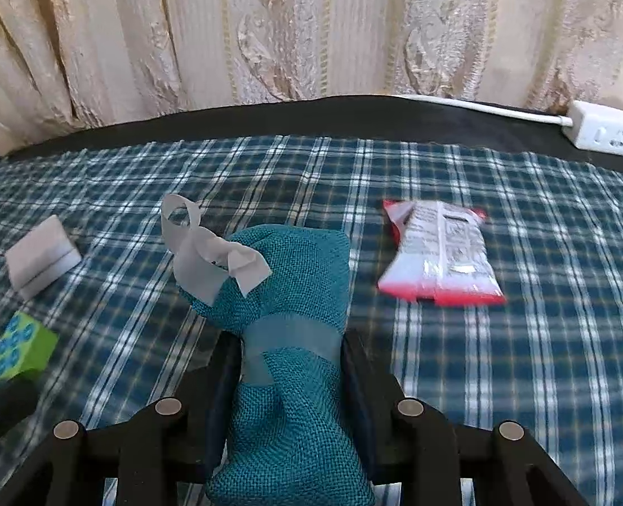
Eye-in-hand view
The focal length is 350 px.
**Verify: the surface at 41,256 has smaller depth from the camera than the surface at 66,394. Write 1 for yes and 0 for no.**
0

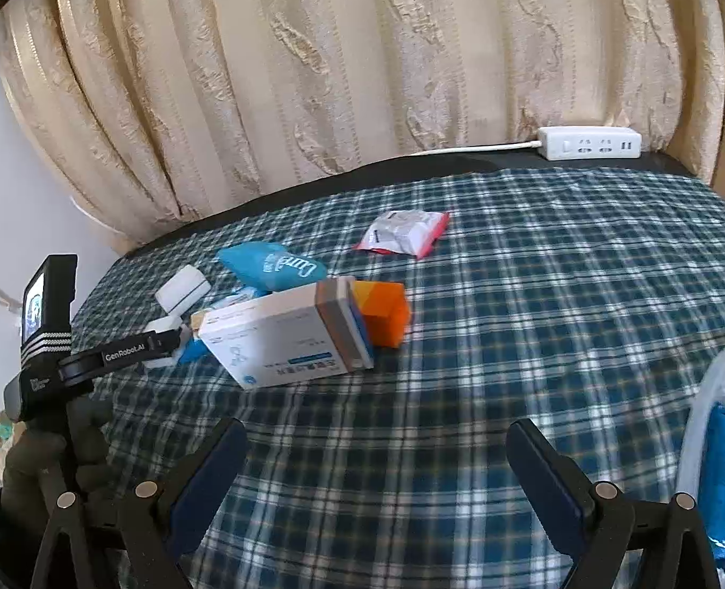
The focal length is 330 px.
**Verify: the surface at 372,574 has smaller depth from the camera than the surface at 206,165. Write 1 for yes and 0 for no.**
1

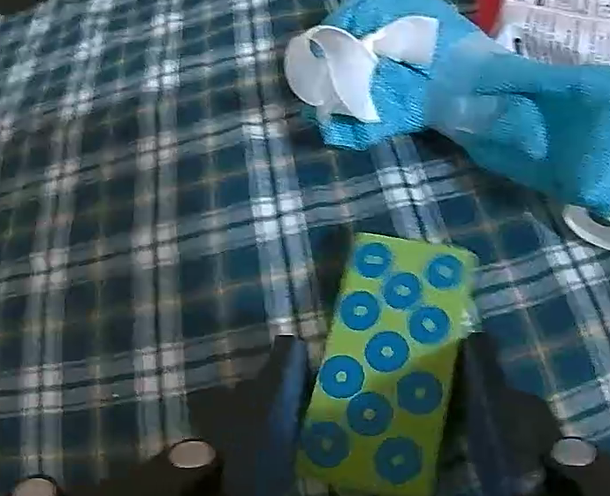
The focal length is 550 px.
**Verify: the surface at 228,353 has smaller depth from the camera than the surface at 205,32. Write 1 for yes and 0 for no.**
1

